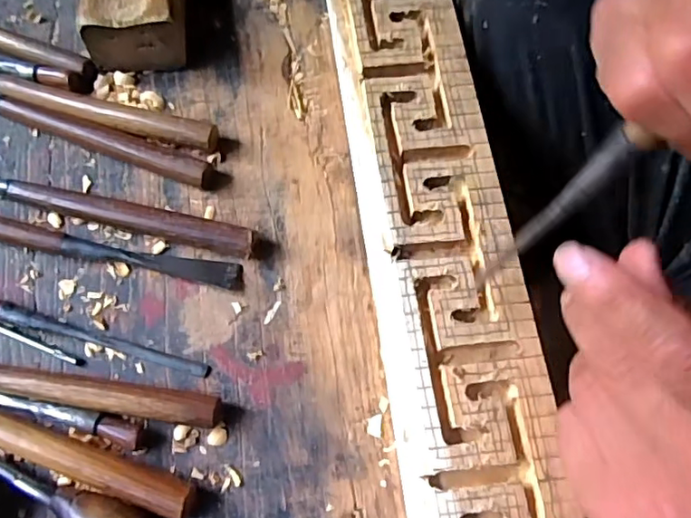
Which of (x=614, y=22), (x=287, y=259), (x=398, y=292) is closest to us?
(x=614, y=22)

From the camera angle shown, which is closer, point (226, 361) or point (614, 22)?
point (614, 22)

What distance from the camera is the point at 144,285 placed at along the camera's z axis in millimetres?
333

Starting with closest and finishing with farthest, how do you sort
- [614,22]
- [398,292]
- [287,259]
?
[614,22] → [398,292] → [287,259]

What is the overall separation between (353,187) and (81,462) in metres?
0.224

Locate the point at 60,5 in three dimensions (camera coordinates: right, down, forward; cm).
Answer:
(-21.4, -19.0, 40.4)

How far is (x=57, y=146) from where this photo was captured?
363 mm

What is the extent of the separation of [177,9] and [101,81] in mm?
73

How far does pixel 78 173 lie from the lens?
358 mm

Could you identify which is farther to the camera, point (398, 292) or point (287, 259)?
point (287, 259)

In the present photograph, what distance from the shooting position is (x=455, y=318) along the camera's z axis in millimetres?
309

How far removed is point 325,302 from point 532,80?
0.198 m

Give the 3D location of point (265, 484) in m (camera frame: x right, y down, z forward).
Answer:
(-0.043, 0.122, 0.300)

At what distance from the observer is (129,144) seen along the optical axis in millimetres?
349

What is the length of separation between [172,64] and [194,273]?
15.4cm

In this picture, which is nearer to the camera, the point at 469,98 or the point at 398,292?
the point at 398,292

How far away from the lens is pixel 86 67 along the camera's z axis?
36.8cm

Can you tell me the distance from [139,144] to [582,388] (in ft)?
0.937

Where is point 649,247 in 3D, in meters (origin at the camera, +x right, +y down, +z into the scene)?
(0.120, -0.004, 0.231)

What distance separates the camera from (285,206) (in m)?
0.356

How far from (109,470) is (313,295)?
5.75 inches

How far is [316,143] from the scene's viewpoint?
0.373 metres

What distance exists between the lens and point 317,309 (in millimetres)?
333
